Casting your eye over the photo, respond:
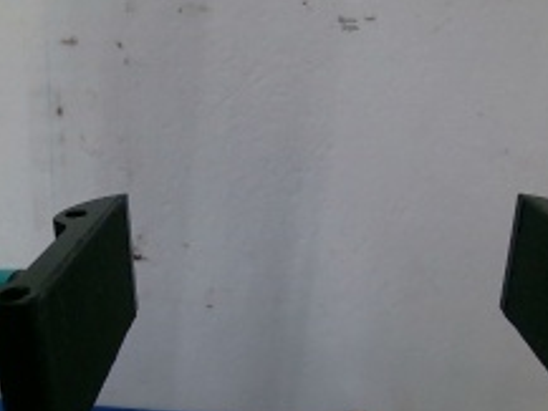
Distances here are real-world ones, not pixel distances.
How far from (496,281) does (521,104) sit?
81mm

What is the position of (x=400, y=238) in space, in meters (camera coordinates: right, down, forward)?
(0.059, 0.015, 0.255)

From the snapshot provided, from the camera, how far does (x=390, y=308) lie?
26.0 centimetres

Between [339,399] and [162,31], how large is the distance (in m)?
0.193

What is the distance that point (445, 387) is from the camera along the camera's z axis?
0.264 meters

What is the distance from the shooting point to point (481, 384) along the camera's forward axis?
26.3 centimetres

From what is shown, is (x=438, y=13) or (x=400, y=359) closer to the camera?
(x=438, y=13)

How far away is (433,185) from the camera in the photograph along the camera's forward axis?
25.0 cm

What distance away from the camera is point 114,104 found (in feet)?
0.830

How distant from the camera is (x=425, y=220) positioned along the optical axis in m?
0.253

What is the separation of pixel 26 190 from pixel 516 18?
0.236m

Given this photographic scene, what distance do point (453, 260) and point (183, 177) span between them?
5.19 inches

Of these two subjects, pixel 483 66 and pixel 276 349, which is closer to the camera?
pixel 483 66

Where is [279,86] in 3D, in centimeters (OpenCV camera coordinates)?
(0.2, -5.3, 24.8)

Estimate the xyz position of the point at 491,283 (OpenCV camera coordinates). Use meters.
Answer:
(0.102, 0.037, 0.256)

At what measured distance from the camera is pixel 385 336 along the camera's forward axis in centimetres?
26.2

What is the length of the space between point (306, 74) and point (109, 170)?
0.332 feet

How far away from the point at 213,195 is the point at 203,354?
0.079 meters

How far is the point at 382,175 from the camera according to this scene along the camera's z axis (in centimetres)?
25.1

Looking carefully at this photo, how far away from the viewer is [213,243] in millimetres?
260
